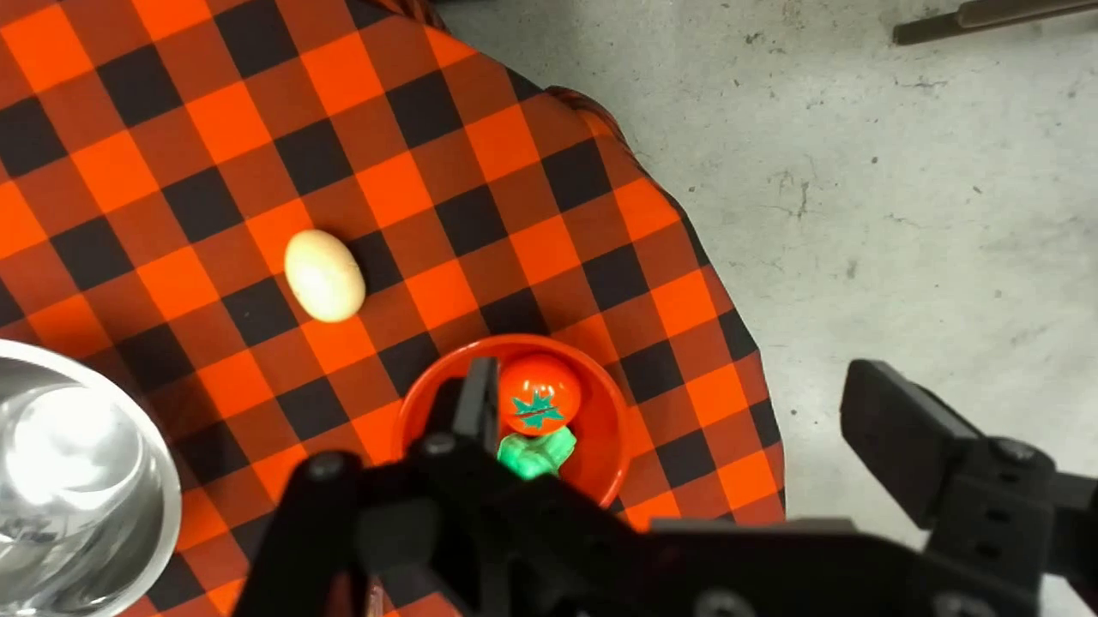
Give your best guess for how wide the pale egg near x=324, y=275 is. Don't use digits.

Forty-four millimetres

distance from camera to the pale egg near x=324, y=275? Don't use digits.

Four hundred one millimetres

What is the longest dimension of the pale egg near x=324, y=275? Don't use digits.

Sixty-three millimetres

